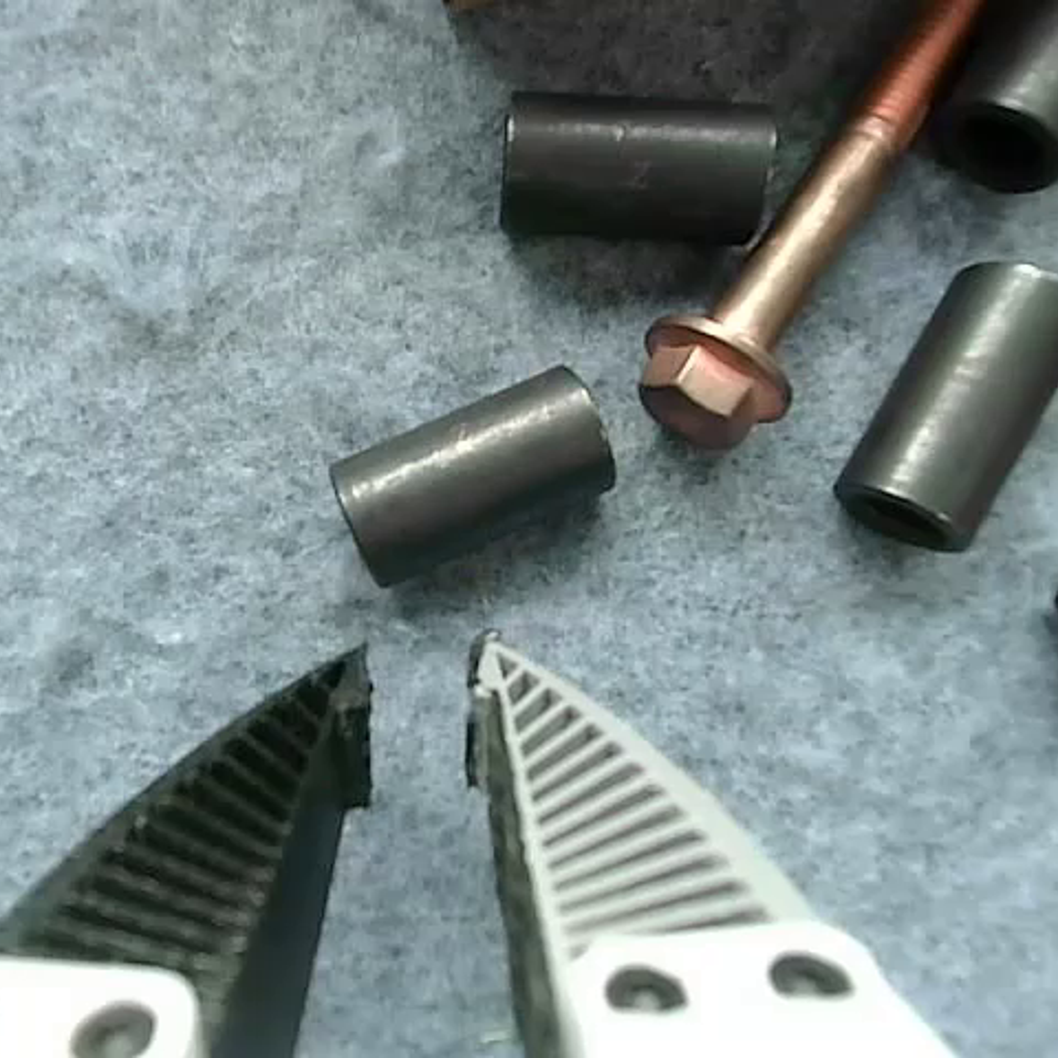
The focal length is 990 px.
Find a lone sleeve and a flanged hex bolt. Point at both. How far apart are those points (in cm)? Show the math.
Lone sleeve: pixel (472, 472), depth ≈ 12.5 cm
Flanged hex bolt: pixel (715, 382), depth ≈ 12.4 cm
Offset across the image ≈ 3.2 cm
Depth offset = 12.5 − 12.4 = 0.1 cm
Total distance = √(offset across the image² + depth offset²) = √(3.2² + 0.1²) = 3.2 cm
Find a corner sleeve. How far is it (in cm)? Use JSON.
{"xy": [1041, 76], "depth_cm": 12.6}
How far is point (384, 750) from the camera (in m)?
0.14
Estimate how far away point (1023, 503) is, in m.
0.14
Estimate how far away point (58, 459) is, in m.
0.14
